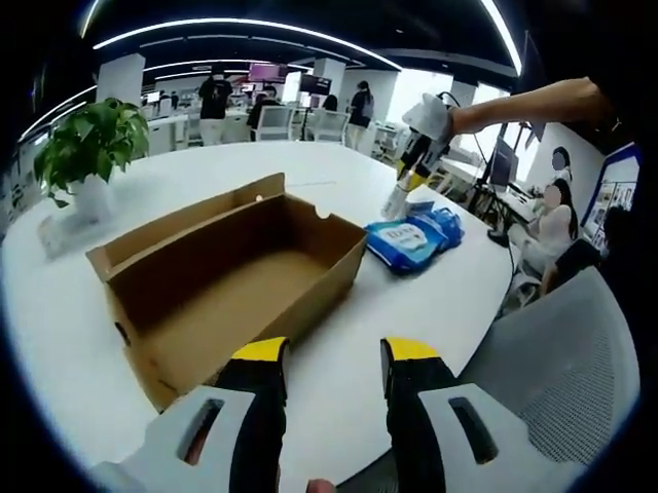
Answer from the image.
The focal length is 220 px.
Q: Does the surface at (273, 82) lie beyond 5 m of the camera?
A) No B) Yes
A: A)
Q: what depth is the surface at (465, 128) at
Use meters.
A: 0.3 m
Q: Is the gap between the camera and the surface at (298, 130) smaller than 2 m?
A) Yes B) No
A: B)
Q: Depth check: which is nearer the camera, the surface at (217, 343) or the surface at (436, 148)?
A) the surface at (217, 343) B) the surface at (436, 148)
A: A)
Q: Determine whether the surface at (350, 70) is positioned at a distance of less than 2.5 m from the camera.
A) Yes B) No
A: B)
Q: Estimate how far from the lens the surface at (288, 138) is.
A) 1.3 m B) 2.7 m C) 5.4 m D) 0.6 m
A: B)
